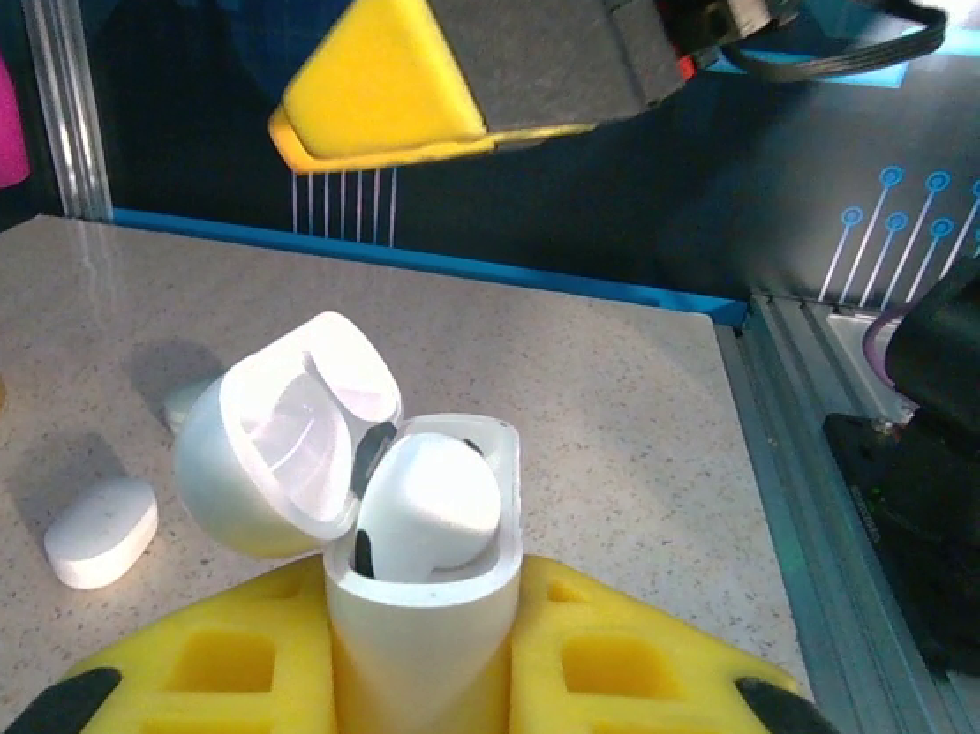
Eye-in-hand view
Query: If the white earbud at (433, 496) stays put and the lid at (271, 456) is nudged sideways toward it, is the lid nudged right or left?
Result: right
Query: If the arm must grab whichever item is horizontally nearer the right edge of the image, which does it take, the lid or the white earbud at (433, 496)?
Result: the white earbud
